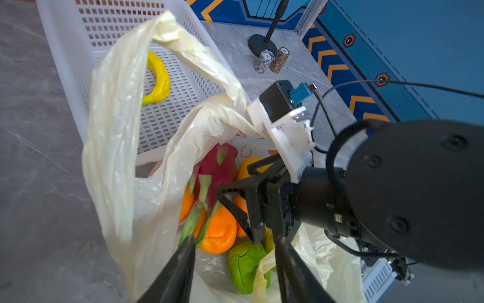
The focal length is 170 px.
**Can you tell me how I should move the hand, sideways, vertically and forward or back, to get to the green fruit at (x=246, y=254)?**
Right 0.018 meters, then down 0.174 meters, then forward 0.110 meters.

**Where's the dragon fruit at (x=214, y=173) relative to the claw, left or right?**
Left.

**Given the gripper's current pointing direction, how far ahead of the fingertips is the dragon fruit at (x=214, y=173)?**
About 0.170 meters.

